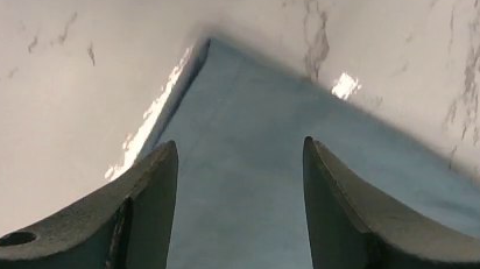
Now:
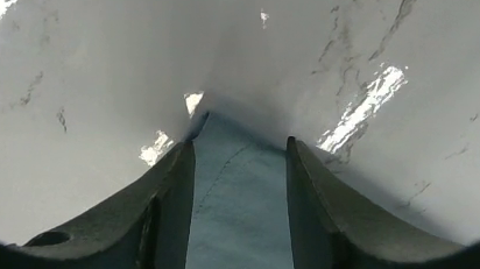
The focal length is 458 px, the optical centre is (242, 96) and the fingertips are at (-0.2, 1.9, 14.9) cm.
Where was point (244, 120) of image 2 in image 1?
[237, 46]
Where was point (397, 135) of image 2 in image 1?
[353, 56]
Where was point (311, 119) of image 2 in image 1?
[286, 43]
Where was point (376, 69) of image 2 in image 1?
[331, 0]
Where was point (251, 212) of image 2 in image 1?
[248, 131]
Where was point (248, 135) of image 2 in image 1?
[241, 60]
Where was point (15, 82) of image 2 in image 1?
[54, 21]
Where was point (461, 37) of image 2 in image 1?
out of view
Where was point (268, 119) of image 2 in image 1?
[255, 44]
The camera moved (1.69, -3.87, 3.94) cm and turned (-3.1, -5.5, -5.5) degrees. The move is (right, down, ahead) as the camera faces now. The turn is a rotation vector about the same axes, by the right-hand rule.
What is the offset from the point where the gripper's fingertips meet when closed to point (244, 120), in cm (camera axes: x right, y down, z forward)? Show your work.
In image 1: (237, 46)
Lens distortion: small
Without the rotation = (237, 46) rotated by (3.1, 5.5, 5.5) degrees = (287, 22)
Shift in y = 22 - 120 = -98 px
Pixels from centre = 22 - 96 = -74 px
Depth = (focal length * move down - pixels from centre * move ahead) / shift = (458 * (-3.87) - (-74) * 3.94) / (-98) = (-1772.46 - (-291.56)) / (-98) = -1480.9 / (-98) = 15.1 cm
Right of the camera = (x - centre x) * depth / focal length = (244 - 242) * 15.1 / 458 = 0.1 cm
Down from the camera = (y - centre y) * depth / focal length = (120 - 96) * 15.1 / 458 = 0.8 cm
From the fingertips = (right, down, depth) - fingertips = (0.1, 0.8, 15.1) - (-0.2, 1.9, 14.9) = (0.3, -1.1, 0.2) cm
Would closing now pinch that exact spot? maybe
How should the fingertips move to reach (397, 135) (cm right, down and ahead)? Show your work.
In image 1: (353, 56)
Lens distortion: small
Without the rotation = (353, 56) rotated by (3.1, 5.5, 5.5) degrees = (406, 43)
Shift in y = 43 - 135 = -92 px
Pixels from centre = 43 - 96 = -53 px
Depth = (focal length * move down - pixels from centre * move ahead) / shift = (458 * (-3.87) - (-53) * 3.94) / (-92) = (-1772.46 - (-208.82)) / (-92) = -1563.64 / (-92) = 17.0 cm
Right of the camera = (x - centre x) * depth / focal length = (397 - 242) * 17.0 / 458 = 5.8 cm
Down from the camera = (y - centre y) * depth / focal length = (135 - 96) * 17.0 / 458 = 1.4 cm
From the fingertips = (right, down, depth) - fingertips = (5.8, 1.4, 17.0) - (-0.2, 1.9, 14.9) = (6.0, -0.5, 2.1) cm
Would closing now pinch that exact spot? no
